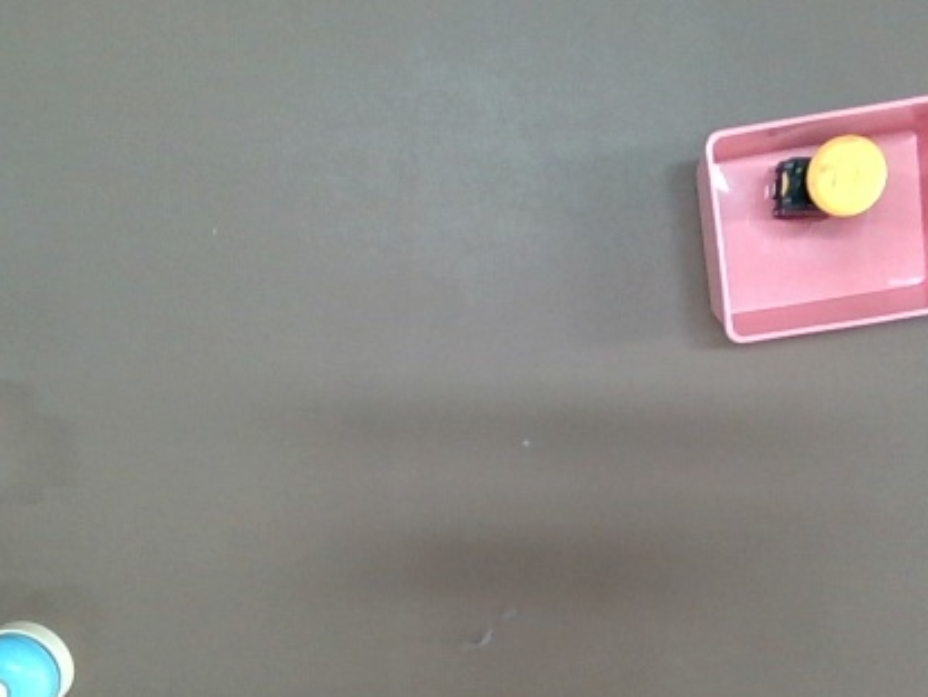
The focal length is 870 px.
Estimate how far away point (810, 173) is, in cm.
43.0
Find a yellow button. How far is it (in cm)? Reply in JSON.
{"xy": [846, 175], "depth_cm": 42.8}
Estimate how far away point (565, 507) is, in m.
0.552
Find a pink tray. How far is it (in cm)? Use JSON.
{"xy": [922, 254], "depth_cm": 51.1}
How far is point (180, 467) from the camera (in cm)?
55.5
